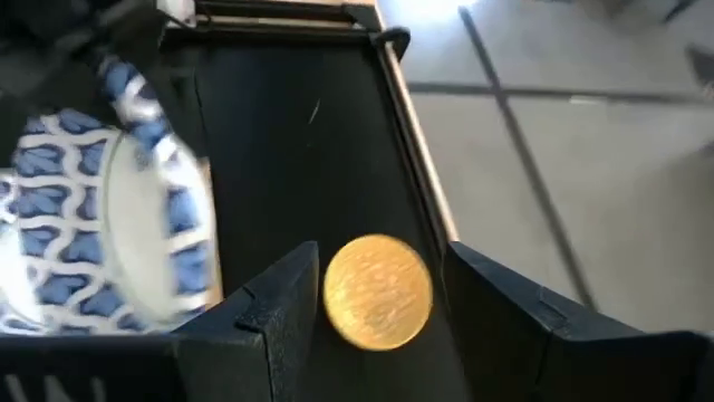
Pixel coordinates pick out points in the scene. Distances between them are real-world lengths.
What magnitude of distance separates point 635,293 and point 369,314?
5.782 feet

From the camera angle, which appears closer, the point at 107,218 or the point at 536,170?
the point at 107,218

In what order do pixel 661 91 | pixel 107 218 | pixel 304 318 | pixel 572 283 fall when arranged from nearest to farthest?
1. pixel 304 318
2. pixel 107 218
3. pixel 572 283
4. pixel 661 91

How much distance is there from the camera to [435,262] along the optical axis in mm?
475

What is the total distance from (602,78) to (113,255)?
279.2 centimetres

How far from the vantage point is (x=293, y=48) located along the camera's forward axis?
588 millimetres

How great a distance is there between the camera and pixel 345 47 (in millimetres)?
615

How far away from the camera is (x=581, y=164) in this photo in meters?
1.908

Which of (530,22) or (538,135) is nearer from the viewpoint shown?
(538,135)

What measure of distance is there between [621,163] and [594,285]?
2.695 ft

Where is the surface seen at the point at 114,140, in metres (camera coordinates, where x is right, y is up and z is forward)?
(-0.232, 0.058, 0.346)

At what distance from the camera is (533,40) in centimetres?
230.4

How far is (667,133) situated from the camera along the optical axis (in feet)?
7.213

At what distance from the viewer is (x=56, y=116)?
1.051ft

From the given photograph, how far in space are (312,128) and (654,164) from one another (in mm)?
2332

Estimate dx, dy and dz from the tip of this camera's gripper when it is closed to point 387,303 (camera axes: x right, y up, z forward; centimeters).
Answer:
(2.6, -9.9, 31.0)

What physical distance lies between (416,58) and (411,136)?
1598 mm

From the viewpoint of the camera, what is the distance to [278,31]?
1.893 ft

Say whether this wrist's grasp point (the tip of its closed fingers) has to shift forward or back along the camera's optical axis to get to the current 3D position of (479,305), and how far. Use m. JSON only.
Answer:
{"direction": "back", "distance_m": 0.025}

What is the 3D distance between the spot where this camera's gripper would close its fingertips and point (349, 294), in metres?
0.302

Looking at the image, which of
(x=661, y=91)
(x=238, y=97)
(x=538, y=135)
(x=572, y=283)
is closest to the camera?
(x=238, y=97)

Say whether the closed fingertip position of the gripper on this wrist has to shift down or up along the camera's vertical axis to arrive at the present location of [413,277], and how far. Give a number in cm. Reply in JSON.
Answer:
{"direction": "down", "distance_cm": 7.0}

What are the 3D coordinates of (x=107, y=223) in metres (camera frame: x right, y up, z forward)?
(-0.229, -0.021, 0.332)

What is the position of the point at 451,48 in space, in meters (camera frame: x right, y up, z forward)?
(0.552, 0.878, 2.086)

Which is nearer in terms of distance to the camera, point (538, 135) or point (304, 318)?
point (304, 318)

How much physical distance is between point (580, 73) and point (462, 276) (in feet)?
8.876

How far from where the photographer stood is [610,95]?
2.244 metres
